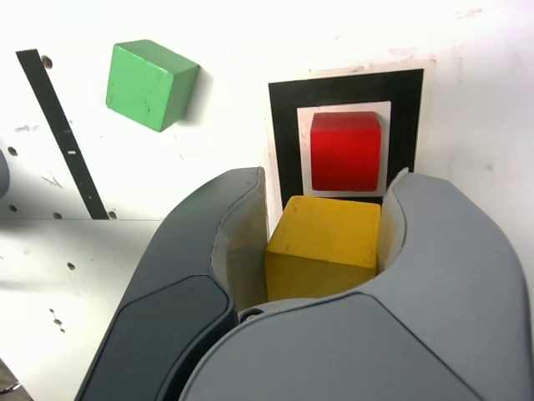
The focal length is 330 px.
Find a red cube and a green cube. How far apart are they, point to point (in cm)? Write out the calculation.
Red cube: at (345, 149), depth ≈ 19.0 cm
Green cube: at (150, 83), depth ≈ 19.5 cm
Offset across the image ≈ 12.3 cm
Depth offset = 19.5 - 19.0 = 0.5 cm
Distance = √(offset across the image² + depth offset²) = √(12.3² + 0.5²) = 12.3 cm
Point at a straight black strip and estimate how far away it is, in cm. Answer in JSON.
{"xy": [60, 134], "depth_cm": 27.3}
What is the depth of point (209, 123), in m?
0.243
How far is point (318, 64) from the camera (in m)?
0.208
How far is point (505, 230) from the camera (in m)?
0.238
